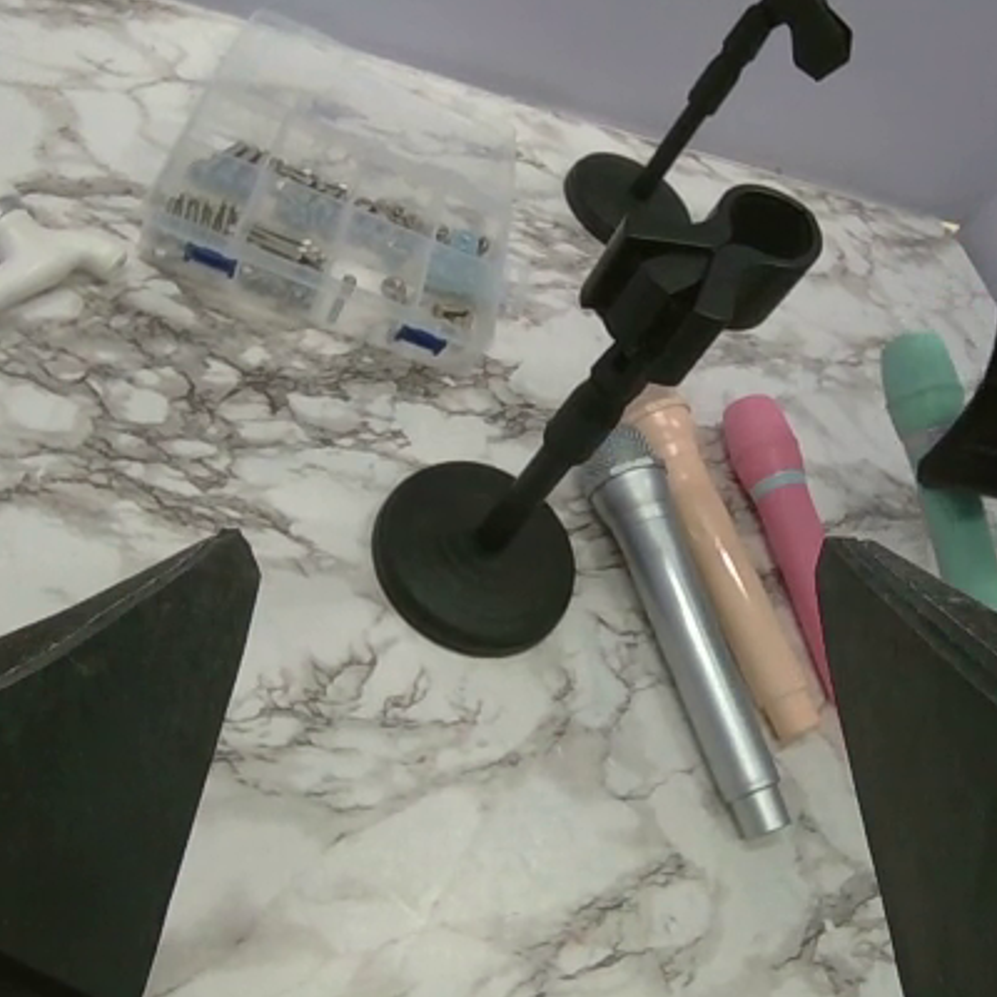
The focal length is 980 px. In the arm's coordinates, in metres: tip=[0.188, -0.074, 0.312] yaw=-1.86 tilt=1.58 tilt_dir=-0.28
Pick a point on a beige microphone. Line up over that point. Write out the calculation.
Beige microphone: pixel (771, 666)
Spot straight below the gripper: (184, 970)
Error right in the picture ≈ 0.264 m
Error up in the picture ≈ 0.172 m
Picture right, in the arm's axes = (cos(yaw), sin(yaw)) = (cos(-1.86), sin(-1.86)) = (-0.285, -0.958)
Picture up, in the arm's axes = (-sin(yaw), cos(yaw)) = (0.958, -0.285)
Move = error right × picture right + error up × picture up = 0.264 × (-0.285, -0.958) + 0.172 × (0.958, -0.285) = (0.090, -0.302) m
New position = tip + move = (0.188, -0.074) + (0.090, -0.302) = (0.278, -0.376) m
Length of the move = √(0.090² + (-0.302)²) = 0.315 m
Lined up before moving (within 0.02 m)? 0.315 ≥ 0.02, so no
